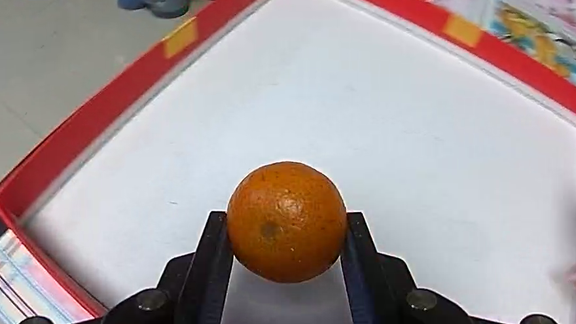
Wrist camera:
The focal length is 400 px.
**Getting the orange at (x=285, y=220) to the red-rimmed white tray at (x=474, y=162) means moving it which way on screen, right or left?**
Right

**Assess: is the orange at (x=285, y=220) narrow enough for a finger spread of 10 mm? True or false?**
False

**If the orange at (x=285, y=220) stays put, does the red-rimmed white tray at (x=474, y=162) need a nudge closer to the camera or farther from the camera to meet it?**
Closer

